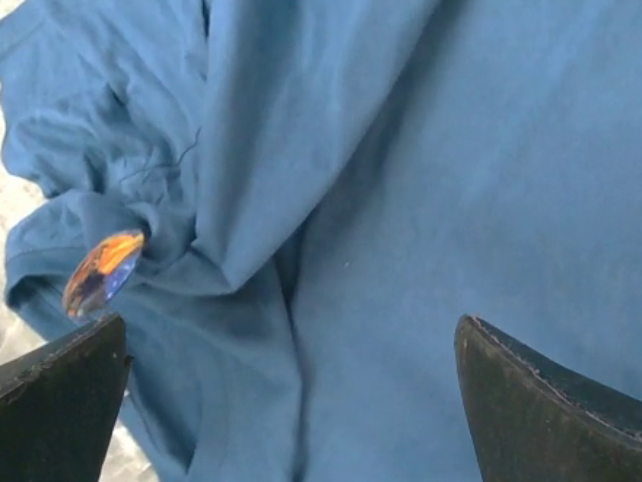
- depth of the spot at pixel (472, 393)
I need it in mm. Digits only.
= 138
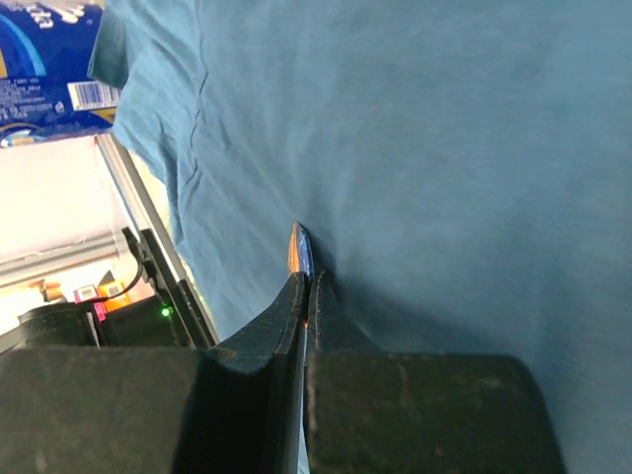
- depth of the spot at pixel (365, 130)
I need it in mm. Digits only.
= 114
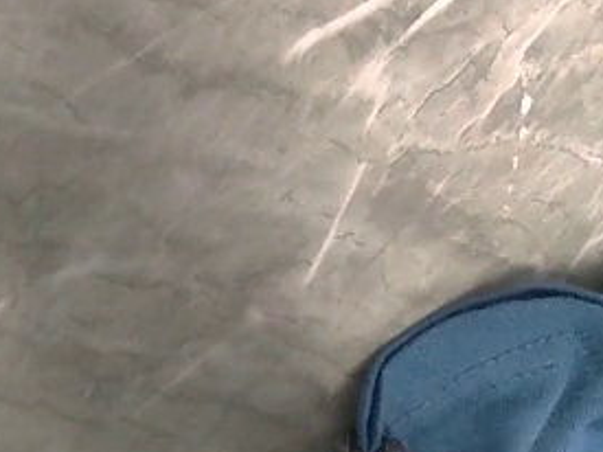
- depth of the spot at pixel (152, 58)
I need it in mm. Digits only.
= 110
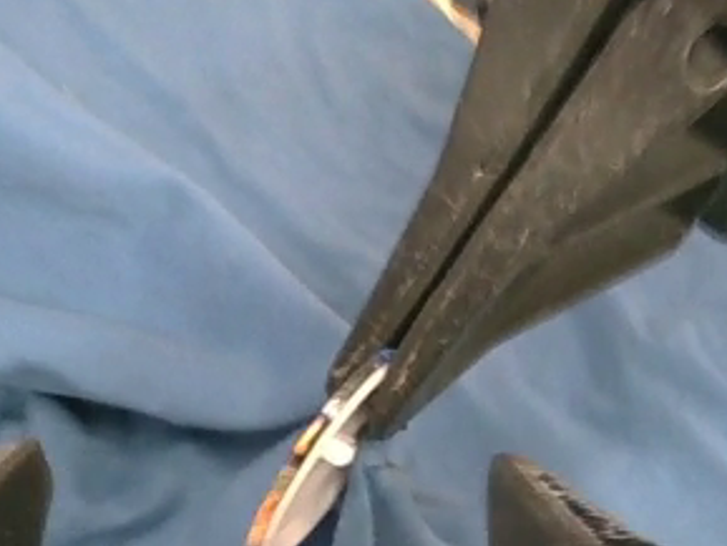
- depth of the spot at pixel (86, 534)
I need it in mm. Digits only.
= 276
